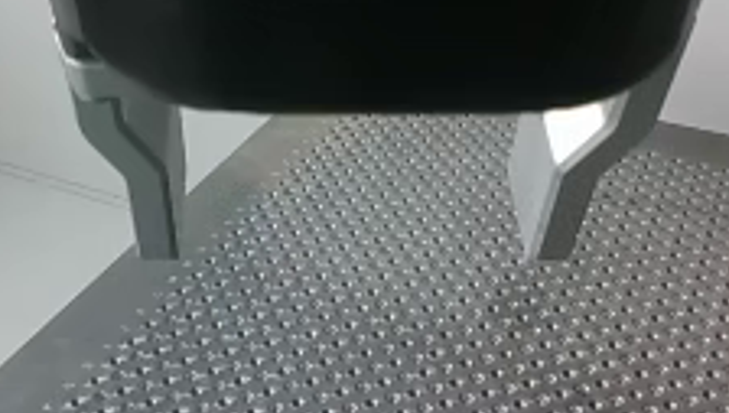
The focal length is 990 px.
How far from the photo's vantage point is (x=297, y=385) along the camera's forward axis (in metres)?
0.614

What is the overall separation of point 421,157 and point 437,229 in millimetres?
108

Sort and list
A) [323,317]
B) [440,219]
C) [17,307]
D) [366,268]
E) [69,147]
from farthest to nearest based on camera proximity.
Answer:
[69,147]
[17,307]
[440,219]
[366,268]
[323,317]

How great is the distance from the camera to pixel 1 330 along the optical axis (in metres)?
1.683

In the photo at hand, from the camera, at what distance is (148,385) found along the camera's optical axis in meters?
0.606

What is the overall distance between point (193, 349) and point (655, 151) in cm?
45.8

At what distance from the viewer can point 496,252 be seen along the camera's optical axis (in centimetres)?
74.1

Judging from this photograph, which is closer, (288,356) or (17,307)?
(288,356)

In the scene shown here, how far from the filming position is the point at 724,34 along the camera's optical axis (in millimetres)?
1311

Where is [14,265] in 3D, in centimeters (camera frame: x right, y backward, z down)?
(-66.5, -183.7, 11.2)

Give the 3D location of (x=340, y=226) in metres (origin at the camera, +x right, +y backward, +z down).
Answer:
(-0.019, -0.761, 0.015)

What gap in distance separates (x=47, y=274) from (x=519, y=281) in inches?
51.52

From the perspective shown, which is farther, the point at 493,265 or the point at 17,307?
the point at 17,307

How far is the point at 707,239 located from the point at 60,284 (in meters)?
1.315

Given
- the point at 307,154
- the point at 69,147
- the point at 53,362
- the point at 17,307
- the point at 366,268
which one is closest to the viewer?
the point at 53,362

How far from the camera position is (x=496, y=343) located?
0.658 meters

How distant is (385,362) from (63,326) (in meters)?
0.214

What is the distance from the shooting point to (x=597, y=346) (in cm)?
66.1

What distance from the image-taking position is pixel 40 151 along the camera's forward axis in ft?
6.467

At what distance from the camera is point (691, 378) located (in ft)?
2.100

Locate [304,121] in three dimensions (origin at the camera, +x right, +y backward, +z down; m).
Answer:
(-0.055, -0.898, -0.077)

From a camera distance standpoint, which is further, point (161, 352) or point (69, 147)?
point (69, 147)

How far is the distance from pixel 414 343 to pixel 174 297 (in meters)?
0.168
